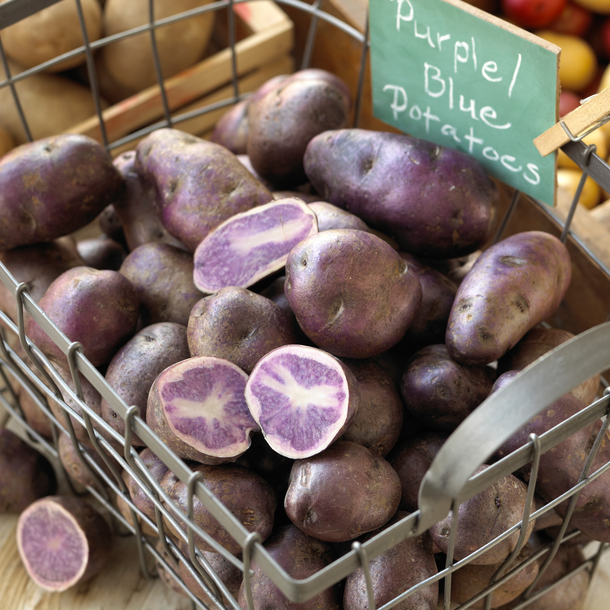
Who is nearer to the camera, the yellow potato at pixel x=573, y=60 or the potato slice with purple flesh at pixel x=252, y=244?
The potato slice with purple flesh.
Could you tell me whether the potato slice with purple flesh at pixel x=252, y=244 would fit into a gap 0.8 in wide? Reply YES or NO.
NO
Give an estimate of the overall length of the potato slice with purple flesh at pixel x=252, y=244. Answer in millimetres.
Estimated 67 mm.
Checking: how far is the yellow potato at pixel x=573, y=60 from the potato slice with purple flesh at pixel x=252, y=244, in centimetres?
38 cm or so.
